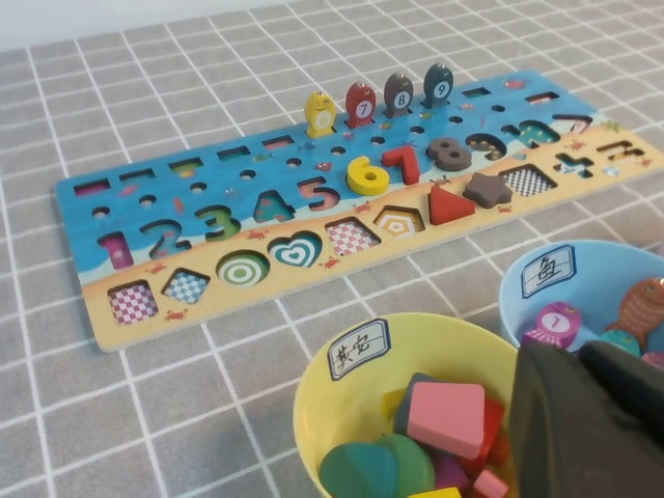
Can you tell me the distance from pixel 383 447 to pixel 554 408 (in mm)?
208

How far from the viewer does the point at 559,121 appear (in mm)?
565

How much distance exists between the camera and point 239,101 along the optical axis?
585 millimetres

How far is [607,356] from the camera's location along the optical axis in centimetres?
10.6

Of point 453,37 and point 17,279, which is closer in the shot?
point 17,279

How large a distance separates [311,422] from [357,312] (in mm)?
111

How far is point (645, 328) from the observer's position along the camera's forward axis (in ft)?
1.180

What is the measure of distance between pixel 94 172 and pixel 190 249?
123 millimetres

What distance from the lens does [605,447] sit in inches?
2.97

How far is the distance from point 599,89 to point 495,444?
44.7cm

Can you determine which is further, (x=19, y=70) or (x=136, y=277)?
(x=19, y=70)

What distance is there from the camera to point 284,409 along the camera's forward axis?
34.6cm

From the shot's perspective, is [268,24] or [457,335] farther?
[268,24]

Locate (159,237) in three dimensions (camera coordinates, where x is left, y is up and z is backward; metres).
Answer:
(0.122, 0.014, -0.443)

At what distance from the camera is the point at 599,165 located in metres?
0.513

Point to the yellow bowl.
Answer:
(437, 332)

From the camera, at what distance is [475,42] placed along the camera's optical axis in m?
0.701

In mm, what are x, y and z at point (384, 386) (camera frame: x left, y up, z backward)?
(-27, -69, -338)
